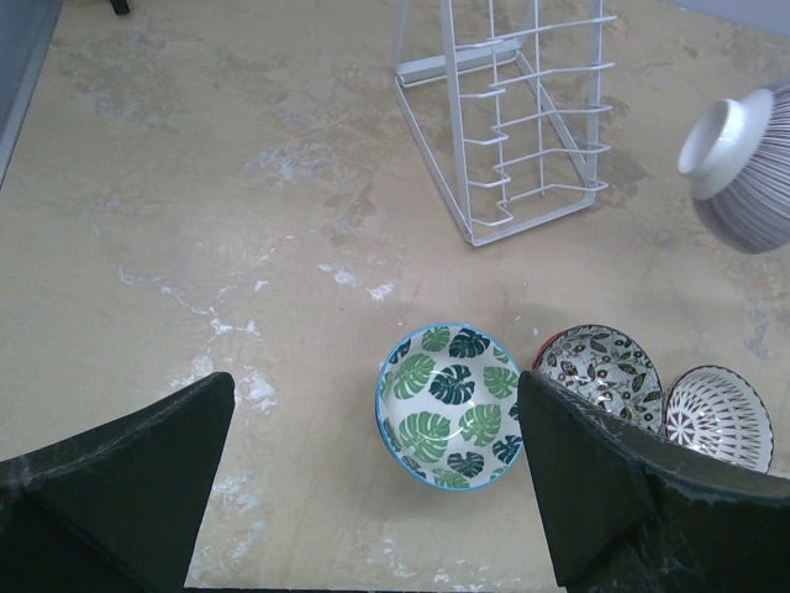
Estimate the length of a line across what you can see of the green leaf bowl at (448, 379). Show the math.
Physical span ≈ 12.1 cm
Opposite edges: (444, 323), (452, 490)
Span in the image = √((452 − 444)² + (490 − 323)²) = 167 px
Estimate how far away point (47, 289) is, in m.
0.382
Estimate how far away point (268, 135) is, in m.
0.457
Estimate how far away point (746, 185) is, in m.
0.275
